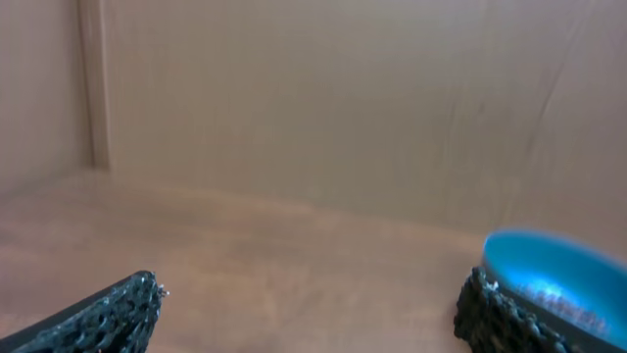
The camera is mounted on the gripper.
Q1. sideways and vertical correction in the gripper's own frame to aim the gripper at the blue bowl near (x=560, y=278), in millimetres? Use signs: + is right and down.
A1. [306, 213]

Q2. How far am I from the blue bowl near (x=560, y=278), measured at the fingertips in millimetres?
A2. 436

